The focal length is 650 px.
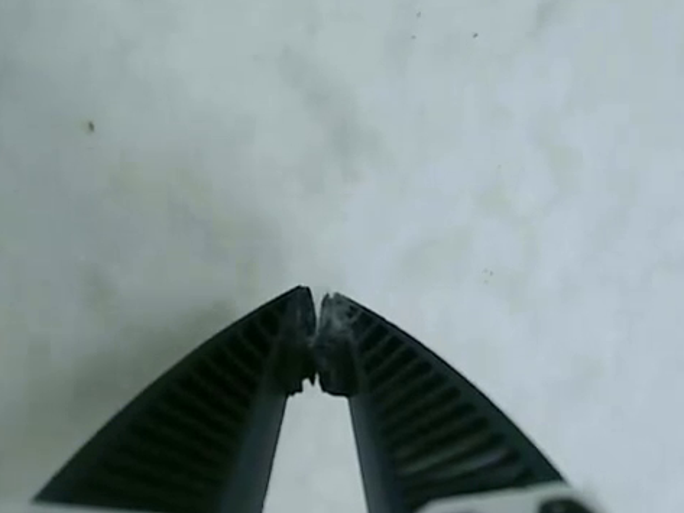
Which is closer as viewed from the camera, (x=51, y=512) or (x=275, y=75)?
(x=51, y=512)

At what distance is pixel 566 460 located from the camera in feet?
0.56

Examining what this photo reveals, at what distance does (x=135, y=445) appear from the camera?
9.7 centimetres

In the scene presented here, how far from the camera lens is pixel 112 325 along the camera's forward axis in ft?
0.51

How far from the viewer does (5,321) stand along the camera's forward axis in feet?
0.49

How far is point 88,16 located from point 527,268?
12.5 centimetres

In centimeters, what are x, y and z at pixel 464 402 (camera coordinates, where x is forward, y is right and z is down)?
(10.4, 2.0, 2.3)

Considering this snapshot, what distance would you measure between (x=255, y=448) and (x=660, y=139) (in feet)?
0.45

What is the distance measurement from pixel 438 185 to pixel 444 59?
34 mm

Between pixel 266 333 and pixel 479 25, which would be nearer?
pixel 266 333

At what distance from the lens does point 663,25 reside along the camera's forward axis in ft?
0.58

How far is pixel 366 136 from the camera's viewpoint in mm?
166

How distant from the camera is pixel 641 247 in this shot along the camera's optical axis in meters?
0.17

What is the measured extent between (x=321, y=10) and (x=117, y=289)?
0.281 ft

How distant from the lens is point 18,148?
15.2cm

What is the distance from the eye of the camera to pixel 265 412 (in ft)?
0.36

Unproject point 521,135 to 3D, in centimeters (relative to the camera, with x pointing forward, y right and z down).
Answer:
(17.3, 4.8, -3.3)

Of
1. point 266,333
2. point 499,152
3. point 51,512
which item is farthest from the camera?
point 499,152

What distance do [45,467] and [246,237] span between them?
0.223ft

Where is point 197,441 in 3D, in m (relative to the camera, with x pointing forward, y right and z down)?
(0.099, -0.021, 0.028)

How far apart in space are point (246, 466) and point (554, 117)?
0.12 m

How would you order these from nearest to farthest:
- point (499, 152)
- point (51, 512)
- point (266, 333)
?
point (51, 512), point (266, 333), point (499, 152)
